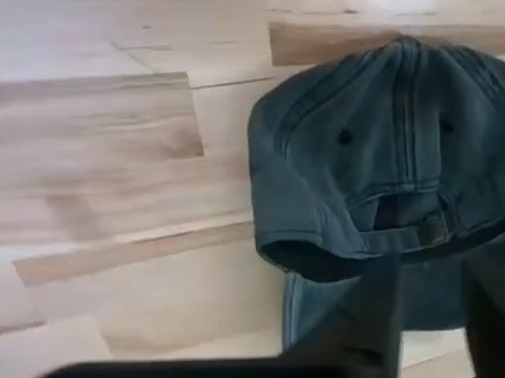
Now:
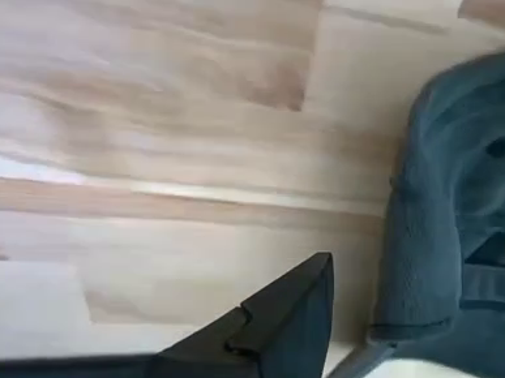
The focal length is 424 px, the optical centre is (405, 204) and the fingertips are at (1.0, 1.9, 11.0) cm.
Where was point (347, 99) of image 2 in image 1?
[232, 138]
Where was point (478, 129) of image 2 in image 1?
[318, 128]
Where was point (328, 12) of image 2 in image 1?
[195, 89]
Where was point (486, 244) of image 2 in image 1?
[379, 210]
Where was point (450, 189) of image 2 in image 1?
[328, 179]
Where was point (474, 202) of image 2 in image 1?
[351, 182]
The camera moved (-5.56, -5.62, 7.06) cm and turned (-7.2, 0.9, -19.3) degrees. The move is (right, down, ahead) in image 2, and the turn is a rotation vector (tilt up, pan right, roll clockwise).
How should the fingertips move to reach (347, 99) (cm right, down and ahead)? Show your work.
In image 1: (232, 138)
Lens distortion: small
Without the rotation = (232, 138) rotated by (7.2, -0.9, 19.3) degrees = (260, 25)
Disparity in x = 260 - 347 = -87 px
Pixels from centre = 260 - 405 = -145 px
Depth = (focal length · move right - pixels from centre · move ahead) / disparity = (424 · (-5.56) - (-145) · 7.06) / (-87) = (-2357.44 - (-1023.7)) / (-87) = -1333.74 / (-87) = 15.3 cm
Right of the camera = (x - centre x) · depth / focal length = (347 - 405) · 15.3 / 424 = -2.1 cm
Down from the camera = (y - centre y) · depth / focal length = (99 - 204) · 15.3 / 424 = -3.8 cm
From the fingertips = (right, down, depth) - fingertips = (-2.1, -3.8, 15.3) - (1.0, 1.9, 11.0) = (-3.1, -5.7, 4.3) cm
Is that point where the fingertips would close? no
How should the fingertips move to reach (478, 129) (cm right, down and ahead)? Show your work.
In image 1: (318, 128)
Lens distortion: small
Without the rotation = (318, 128) rotated by (7.2, -0.9, 19.3) degrees = (348, 45)
Disparity in x = 348 - 478 = -130 px
Pixels from centre = 348 - 405 = -57 px
Depth = (focal length · move right - pixels from centre · move ahead) / disparity = (424 · (-5.56) - (-57) · 7.06) / (-130) = (-2357.44 - (-402.42)) / (-130) = -1955.02 / (-130) = 15.0 cm
Right of the camera = (x - centre x) · depth / focal length = (478 - 405) · 15.0 / 424 = 2.6 cm
Down from the camera = (y - centre y) · depth / focal length = (129 - 204) · 15.0 / 424 = -2.7 cm
From the fingertips = (right, down, depth) - fingertips = (2.6, -2.7, 15.0) - (1.0, 1.9, 11.0) = (1.6, -4.6, 4.0) cm
Is that point where the fingertips would close? no
